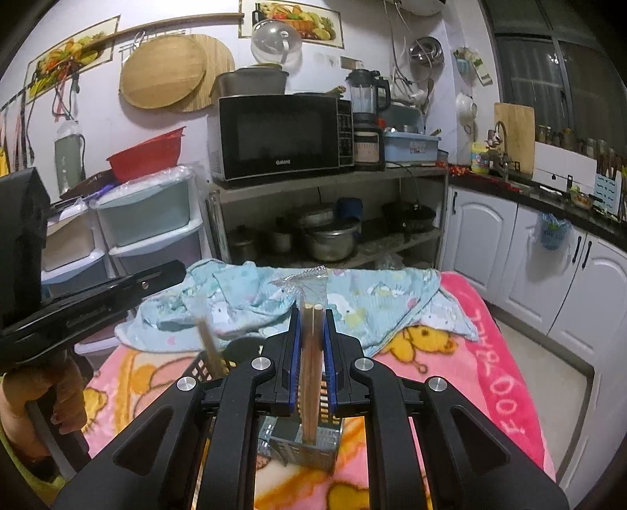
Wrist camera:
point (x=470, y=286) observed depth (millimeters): 509
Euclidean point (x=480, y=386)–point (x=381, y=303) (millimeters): 254
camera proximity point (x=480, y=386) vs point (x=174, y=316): point (x=480, y=386)
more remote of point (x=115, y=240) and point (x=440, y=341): point (x=115, y=240)
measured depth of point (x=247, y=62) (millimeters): 796
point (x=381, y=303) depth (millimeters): 459
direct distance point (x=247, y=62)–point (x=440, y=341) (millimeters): 1231
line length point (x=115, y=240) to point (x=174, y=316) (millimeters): 415
